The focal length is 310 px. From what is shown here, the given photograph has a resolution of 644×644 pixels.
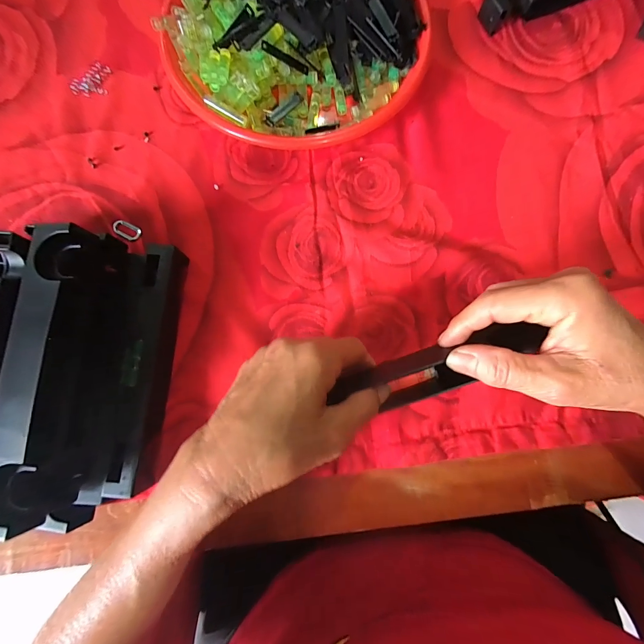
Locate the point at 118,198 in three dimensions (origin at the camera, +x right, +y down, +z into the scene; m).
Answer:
(-0.193, -0.117, 0.295)

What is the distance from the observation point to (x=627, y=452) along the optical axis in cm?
26.1

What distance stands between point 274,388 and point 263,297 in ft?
0.400

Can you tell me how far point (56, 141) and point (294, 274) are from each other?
0.268 meters

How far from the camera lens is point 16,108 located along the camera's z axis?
30.7 centimetres

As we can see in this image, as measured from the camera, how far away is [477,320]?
203 mm

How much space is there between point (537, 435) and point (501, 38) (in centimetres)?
39.9

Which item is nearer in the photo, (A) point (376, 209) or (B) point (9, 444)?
(B) point (9, 444)

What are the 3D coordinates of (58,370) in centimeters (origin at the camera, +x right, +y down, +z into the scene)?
(-17.6, 3.3, 21.0)

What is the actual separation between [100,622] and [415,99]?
1.507 feet

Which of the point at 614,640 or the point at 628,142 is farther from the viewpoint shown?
the point at 628,142

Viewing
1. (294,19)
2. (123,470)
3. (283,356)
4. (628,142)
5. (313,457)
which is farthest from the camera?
(628,142)

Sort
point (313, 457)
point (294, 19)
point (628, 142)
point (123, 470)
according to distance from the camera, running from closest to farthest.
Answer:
point (313, 457)
point (123, 470)
point (294, 19)
point (628, 142)

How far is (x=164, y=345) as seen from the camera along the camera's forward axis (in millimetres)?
262

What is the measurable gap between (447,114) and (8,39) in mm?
455

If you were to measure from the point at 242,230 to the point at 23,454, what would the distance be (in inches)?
8.79

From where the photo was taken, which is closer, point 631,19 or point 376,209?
point 376,209

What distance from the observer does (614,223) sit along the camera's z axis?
0.972 ft

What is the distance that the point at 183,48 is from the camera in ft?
0.948

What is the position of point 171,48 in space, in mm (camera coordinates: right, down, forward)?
(-140, -255, 291)

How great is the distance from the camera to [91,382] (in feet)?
0.790

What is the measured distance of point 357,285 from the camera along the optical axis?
0.286 meters

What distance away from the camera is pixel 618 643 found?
19.0 cm
